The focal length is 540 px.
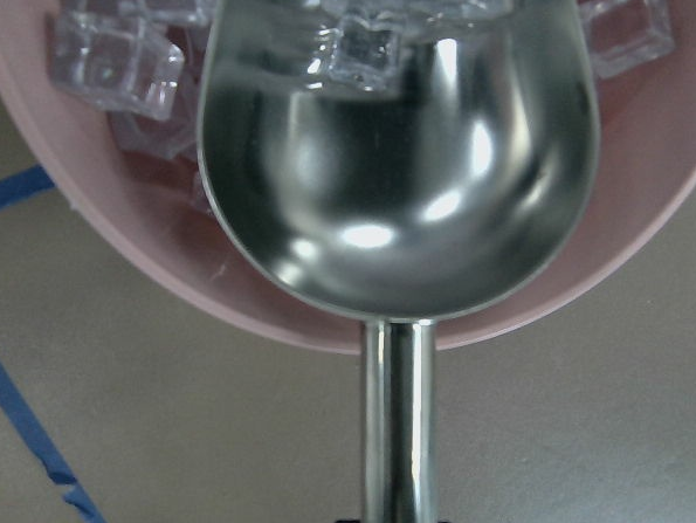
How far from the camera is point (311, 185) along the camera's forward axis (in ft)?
0.471

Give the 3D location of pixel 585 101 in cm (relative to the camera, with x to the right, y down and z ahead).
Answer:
(6.4, -4.3, 14.5)

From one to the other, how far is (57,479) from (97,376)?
54 mm

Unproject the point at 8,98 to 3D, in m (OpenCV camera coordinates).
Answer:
(-0.076, -0.036, 0.120)

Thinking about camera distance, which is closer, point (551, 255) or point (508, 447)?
point (551, 255)

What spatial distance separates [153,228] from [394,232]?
0.212 ft

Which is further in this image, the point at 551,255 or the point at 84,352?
the point at 84,352

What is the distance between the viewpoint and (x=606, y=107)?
18.1 centimetres

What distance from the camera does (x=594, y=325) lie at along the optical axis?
0.903 ft

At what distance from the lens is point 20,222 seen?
21.5 centimetres

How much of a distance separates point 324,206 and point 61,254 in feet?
0.445

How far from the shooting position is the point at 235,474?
0.260m

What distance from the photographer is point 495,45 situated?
143 millimetres

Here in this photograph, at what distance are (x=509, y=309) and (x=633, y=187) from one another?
56mm

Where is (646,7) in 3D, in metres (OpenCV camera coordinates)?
(0.091, -0.078, 0.165)

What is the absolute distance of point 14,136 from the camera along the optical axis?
20.7 cm

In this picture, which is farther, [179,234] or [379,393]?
[179,234]

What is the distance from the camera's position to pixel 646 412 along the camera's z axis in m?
0.296

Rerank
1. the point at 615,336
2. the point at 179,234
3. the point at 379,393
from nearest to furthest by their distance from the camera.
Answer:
the point at 379,393 → the point at 179,234 → the point at 615,336

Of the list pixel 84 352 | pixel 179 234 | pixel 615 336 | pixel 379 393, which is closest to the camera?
pixel 379 393

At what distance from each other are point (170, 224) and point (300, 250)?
41 millimetres

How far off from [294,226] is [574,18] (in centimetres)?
9.5

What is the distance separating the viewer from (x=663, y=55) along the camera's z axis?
0.170m
